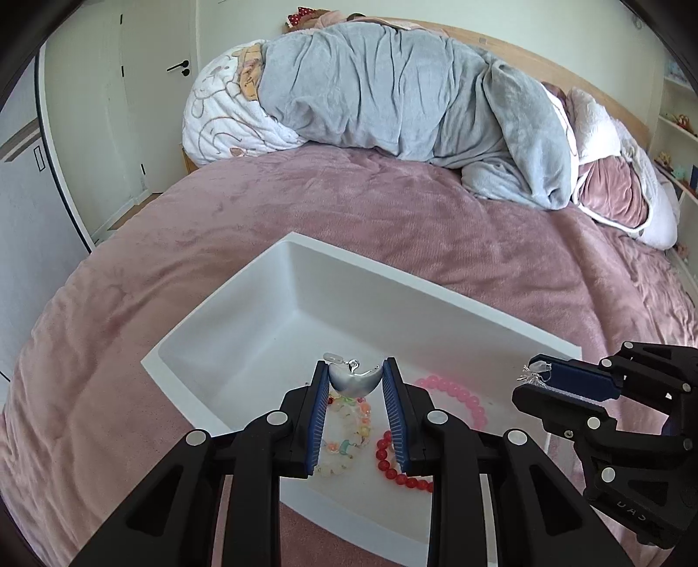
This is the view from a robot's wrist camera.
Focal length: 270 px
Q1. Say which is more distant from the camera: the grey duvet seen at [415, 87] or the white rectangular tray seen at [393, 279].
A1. the grey duvet

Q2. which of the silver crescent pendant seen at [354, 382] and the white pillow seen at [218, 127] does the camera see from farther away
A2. the white pillow

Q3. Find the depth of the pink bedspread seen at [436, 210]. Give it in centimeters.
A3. 46.3 cm

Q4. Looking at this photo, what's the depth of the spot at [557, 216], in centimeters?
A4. 45.0 cm

